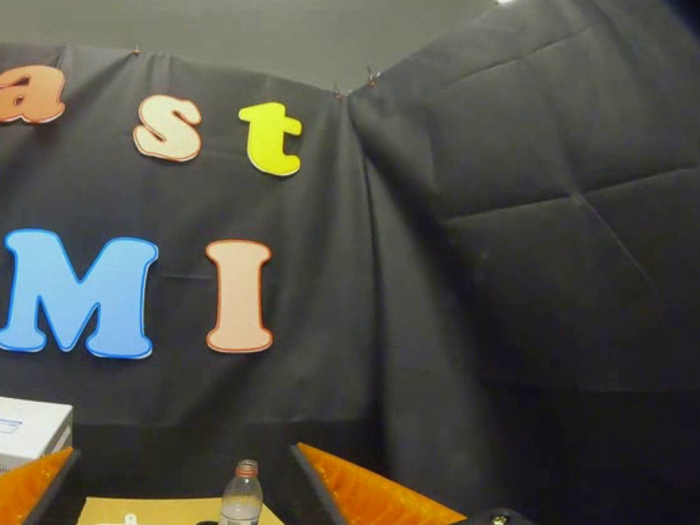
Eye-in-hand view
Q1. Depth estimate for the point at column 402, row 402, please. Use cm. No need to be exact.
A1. ~83 centimeters

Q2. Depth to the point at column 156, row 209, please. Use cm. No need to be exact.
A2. ~83 centimeters

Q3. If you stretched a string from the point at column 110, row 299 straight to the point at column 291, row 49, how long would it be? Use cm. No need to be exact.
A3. ~174 centimeters

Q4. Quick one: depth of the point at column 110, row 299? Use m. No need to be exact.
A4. ~0.71 meters

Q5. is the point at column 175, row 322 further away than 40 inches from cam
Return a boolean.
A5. False

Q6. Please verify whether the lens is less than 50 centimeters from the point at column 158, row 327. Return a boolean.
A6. False

